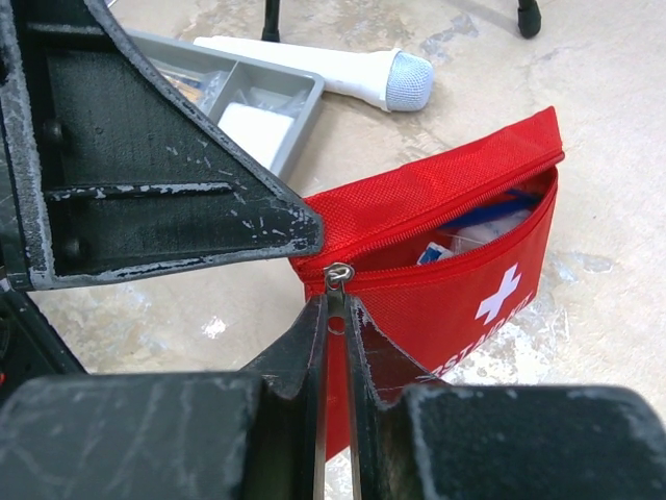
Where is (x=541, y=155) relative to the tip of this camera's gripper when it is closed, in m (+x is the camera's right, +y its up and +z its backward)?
(0.092, 0.063, -0.035)

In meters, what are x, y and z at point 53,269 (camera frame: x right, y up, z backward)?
(-0.070, -0.003, -0.099)

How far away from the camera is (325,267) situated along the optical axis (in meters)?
0.142

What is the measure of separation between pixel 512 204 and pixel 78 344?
0.358 m

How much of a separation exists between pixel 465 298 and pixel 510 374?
0.145 meters

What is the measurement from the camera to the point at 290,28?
412mm

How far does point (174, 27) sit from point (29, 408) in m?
0.509

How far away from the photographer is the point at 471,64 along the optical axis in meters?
0.365

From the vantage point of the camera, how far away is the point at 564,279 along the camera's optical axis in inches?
11.75

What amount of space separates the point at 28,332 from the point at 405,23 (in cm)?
44.1

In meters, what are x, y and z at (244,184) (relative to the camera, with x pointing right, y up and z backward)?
(-0.030, 0.022, -0.126)

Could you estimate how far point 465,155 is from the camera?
0.170 meters

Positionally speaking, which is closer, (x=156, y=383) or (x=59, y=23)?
(x=156, y=383)

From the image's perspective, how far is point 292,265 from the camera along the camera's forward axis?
0.475ft

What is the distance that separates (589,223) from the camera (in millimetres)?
307

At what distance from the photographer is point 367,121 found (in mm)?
365

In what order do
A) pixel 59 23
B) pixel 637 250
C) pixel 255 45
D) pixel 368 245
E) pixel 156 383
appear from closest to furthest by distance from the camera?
pixel 156 383
pixel 59 23
pixel 368 245
pixel 637 250
pixel 255 45

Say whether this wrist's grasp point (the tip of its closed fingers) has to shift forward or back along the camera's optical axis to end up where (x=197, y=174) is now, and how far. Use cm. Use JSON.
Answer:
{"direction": "back", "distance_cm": 2.9}

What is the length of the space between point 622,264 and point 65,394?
34.7 cm

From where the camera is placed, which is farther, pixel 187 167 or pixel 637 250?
pixel 637 250

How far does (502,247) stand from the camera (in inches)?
6.63

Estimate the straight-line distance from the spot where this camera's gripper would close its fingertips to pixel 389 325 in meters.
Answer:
0.027

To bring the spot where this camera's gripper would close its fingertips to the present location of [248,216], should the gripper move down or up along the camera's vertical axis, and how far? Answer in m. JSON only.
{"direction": "up", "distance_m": 0.031}

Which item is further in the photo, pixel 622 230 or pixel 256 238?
pixel 622 230

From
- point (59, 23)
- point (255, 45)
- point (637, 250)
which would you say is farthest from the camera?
point (255, 45)

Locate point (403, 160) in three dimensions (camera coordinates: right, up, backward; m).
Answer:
(0.052, 0.081, -0.348)

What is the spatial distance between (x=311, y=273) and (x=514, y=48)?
0.334m
